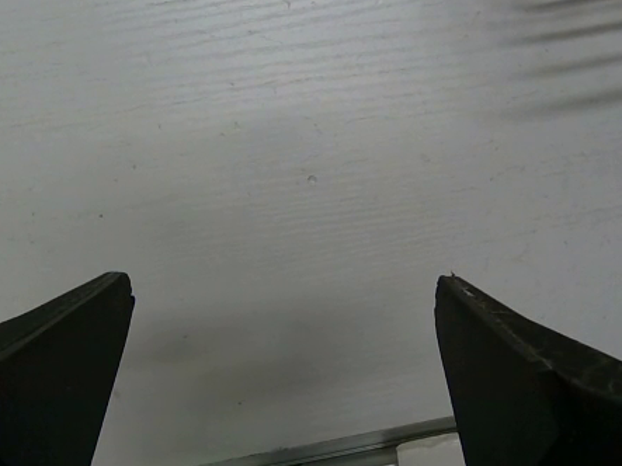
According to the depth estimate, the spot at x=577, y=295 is 27.5 cm from the camera.
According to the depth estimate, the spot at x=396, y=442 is 28.3 cm from the camera.
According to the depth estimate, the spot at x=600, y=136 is 26.2 cm from the camera.
